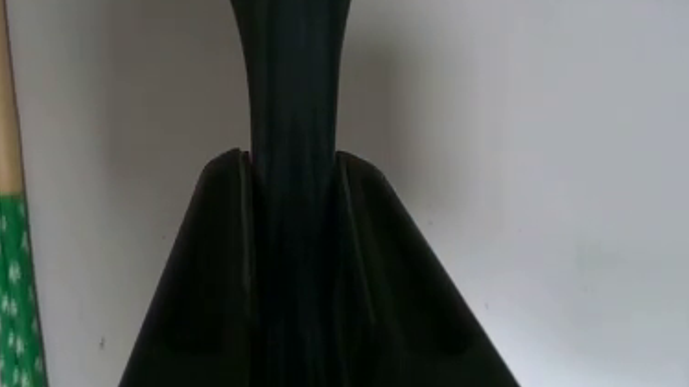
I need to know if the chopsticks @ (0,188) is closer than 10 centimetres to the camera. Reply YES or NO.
NO
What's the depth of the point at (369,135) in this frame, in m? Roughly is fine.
0.20 metres
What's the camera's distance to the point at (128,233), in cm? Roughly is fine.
19 centimetres
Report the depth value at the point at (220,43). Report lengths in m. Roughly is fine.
0.19 metres
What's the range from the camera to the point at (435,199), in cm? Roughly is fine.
20 centimetres
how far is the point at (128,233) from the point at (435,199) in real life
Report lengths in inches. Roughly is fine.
4 inches
